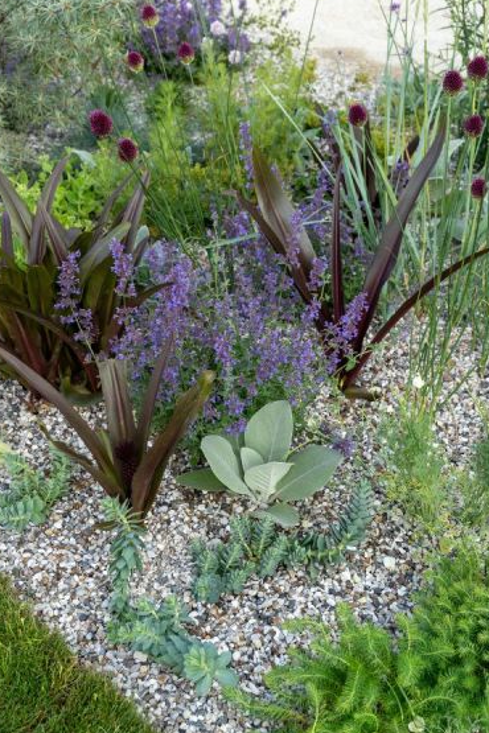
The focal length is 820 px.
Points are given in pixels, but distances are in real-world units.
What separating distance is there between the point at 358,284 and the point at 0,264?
1342mm

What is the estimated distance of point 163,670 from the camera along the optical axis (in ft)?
7.47

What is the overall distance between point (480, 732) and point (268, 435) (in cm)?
99

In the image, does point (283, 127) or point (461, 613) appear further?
point (283, 127)

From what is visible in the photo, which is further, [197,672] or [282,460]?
[282,460]

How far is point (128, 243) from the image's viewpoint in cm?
294

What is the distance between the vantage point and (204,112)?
14.2 feet

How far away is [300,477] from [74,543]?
0.76 meters

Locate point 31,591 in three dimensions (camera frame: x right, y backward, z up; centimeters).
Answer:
(-65, -251, -69)

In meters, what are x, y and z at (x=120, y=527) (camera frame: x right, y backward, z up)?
(-0.39, -2.59, -0.51)

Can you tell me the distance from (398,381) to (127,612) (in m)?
1.36

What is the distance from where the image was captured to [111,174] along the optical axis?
3734 millimetres

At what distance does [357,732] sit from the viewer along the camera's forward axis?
1955 mm

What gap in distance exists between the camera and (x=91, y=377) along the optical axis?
2.97 metres

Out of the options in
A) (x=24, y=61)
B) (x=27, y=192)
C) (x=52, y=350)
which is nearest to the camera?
(x=52, y=350)

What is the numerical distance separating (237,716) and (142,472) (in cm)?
72

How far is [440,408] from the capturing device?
2996 mm

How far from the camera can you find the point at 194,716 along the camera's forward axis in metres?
2.17

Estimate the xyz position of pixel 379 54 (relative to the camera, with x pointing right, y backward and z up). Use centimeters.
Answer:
(96, -583, 221)

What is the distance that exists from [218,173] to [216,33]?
5.58 ft

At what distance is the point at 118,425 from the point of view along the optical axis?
2.44 meters

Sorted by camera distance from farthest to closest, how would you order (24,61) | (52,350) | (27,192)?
(24,61) > (27,192) > (52,350)
